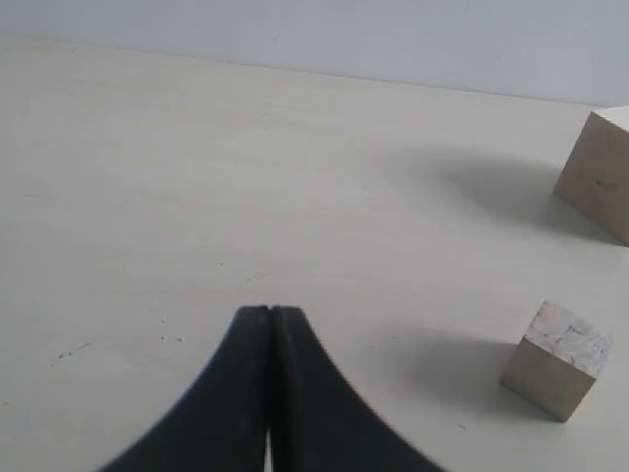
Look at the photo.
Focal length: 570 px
<question>I'm curious how long the small cube seen at <555, 364> is.</question>
<answer>5.3 cm.</answer>
<question>Camera-to-small cube seen at <555, 364> range?</question>
<answer>30.0 cm.</answer>
